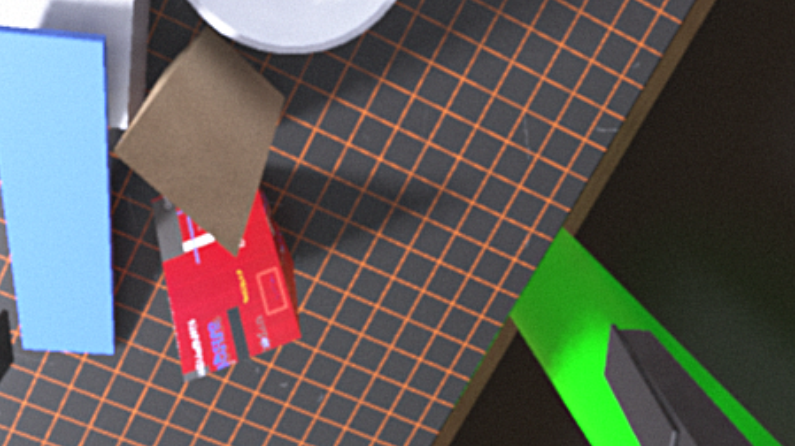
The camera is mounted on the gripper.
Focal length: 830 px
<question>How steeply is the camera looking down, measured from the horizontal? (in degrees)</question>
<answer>68</answer>
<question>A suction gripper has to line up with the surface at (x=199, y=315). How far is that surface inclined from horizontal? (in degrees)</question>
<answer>54</answer>
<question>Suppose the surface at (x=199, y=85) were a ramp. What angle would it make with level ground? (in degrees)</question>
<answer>79</answer>
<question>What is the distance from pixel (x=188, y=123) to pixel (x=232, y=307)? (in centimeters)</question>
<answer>9.3</answer>
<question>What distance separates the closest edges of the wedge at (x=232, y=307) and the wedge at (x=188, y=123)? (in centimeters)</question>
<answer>1.1</answer>
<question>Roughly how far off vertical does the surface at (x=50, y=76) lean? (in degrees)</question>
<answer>67</answer>
